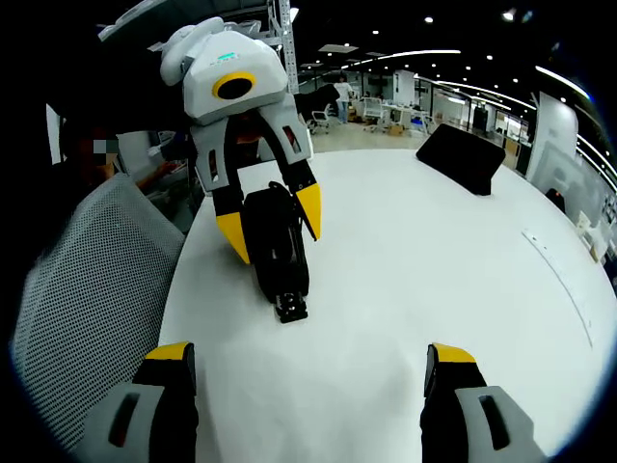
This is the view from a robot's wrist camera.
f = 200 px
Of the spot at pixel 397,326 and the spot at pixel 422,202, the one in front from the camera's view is the spot at pixel 397,326.
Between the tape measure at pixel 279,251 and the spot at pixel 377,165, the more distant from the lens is the spot at pixel 377,165.
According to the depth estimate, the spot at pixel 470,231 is 235mm from the camera.
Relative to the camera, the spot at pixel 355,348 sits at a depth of 148mm.
